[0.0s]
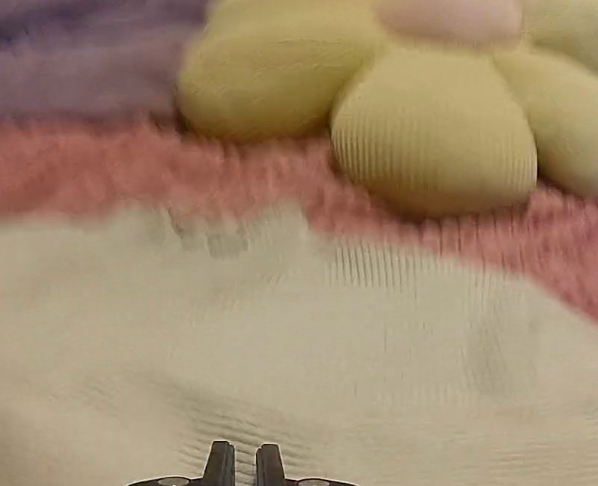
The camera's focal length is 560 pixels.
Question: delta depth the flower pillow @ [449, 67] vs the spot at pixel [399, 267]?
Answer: 15.9 cm

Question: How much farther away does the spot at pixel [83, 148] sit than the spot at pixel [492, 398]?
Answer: 26.0 cm

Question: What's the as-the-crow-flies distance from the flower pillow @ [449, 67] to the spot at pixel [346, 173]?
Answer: 13.6 cm

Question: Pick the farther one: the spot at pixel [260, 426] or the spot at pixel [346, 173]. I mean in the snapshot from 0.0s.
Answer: the spot at pixel [346, 173]

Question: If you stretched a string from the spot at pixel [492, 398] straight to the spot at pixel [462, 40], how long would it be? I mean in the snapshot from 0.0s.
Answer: 39.8 cm

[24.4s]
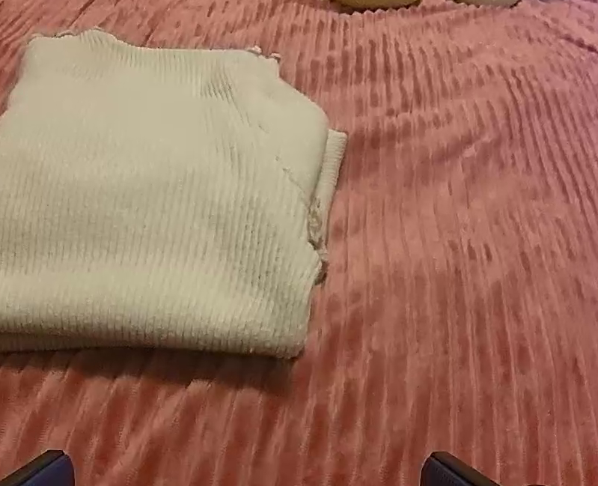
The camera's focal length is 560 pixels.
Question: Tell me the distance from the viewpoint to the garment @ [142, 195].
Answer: 27.4 cm

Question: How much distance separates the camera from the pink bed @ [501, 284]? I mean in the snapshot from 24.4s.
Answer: 32.6 cm

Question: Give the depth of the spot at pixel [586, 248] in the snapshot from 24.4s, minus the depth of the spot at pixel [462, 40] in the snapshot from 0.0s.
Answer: -13.6 cm

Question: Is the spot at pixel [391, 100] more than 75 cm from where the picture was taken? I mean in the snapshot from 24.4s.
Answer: nope

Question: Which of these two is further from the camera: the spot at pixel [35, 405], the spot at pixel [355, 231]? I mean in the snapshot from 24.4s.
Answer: the spot at pixel [355, 231]

